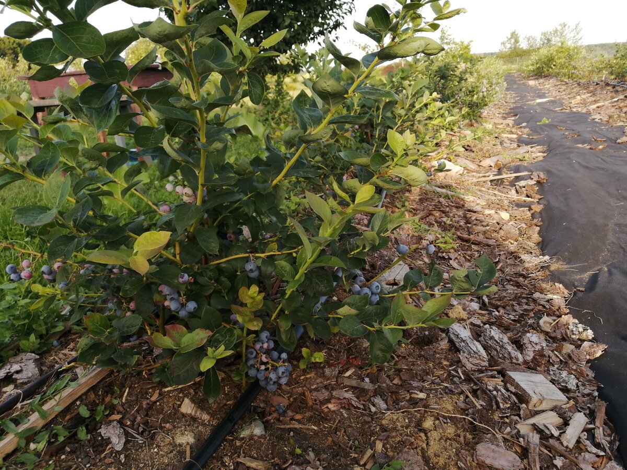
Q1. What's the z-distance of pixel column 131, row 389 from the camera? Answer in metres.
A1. about 0.762 metres

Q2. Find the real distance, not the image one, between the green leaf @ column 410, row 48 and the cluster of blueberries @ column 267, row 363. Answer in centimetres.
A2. about 44.6 centimetres

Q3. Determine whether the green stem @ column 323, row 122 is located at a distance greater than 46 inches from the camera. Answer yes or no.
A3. no

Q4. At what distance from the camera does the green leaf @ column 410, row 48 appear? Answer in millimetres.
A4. about 530 millimetres

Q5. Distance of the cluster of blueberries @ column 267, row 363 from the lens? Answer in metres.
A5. about 0.731 metres

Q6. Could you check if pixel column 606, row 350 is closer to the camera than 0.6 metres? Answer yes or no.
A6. no

